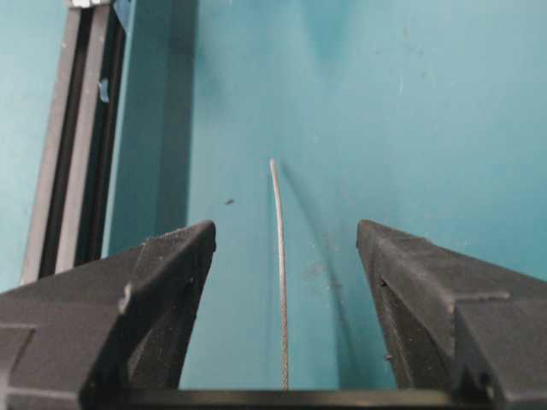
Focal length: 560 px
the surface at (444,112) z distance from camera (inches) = 9.5
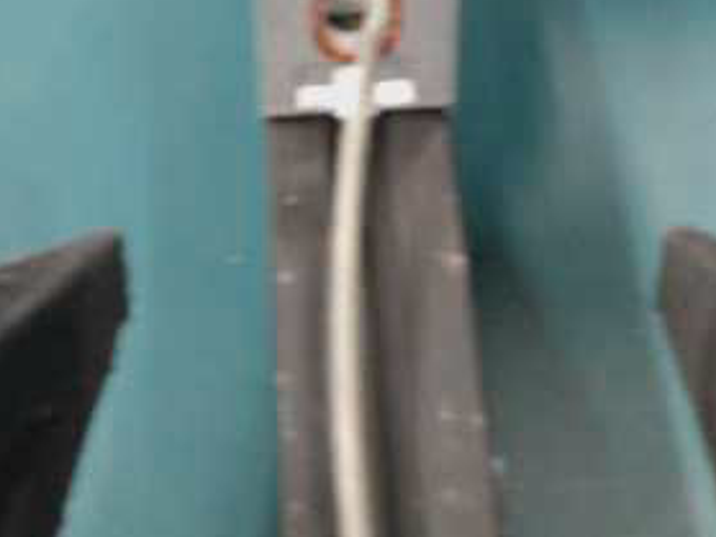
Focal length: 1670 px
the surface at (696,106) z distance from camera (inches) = 9.0
